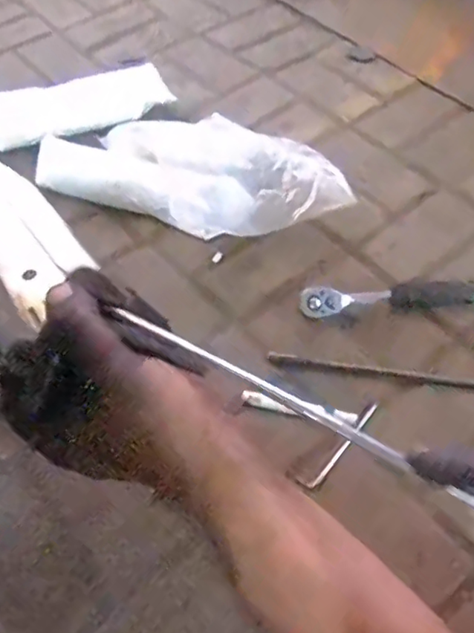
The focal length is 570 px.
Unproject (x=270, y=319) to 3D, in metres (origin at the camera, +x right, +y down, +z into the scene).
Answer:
(0.046, 0.004, 0.786)

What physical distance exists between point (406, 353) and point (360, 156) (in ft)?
1.37

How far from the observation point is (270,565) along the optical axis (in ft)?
0.85

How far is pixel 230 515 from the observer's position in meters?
0.26

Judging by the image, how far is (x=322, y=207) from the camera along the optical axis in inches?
33.97

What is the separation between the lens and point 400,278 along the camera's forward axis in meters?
0.83

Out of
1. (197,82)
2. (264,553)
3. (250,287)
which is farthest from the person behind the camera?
(197,82)

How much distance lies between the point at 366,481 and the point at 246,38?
1.05 meters

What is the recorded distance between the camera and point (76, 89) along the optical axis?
3.409 feet

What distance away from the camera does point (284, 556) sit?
261 mm

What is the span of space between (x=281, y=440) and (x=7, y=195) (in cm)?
56.1

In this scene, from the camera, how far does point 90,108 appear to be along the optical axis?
1.06m

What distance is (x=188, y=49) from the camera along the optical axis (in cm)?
121.0

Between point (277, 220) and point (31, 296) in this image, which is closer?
point (31, 296)

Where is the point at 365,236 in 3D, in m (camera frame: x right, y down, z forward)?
(0.194, -0.120, 0.857)

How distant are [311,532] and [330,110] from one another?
93.1cm

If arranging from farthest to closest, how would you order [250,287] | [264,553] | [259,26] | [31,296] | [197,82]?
1. [259,26]
2. [197,82]
3. [250,287]
4. [31,296]
5. [264,553]

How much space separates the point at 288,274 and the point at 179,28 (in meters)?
0.82

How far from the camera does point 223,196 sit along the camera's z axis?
0.84 meters

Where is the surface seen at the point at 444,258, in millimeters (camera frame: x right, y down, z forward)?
(310, -87, 850)

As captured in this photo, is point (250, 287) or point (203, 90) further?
point (203, 90)

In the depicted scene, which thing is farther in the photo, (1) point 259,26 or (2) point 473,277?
(1) point 259,26

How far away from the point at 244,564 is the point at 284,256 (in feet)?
2.00
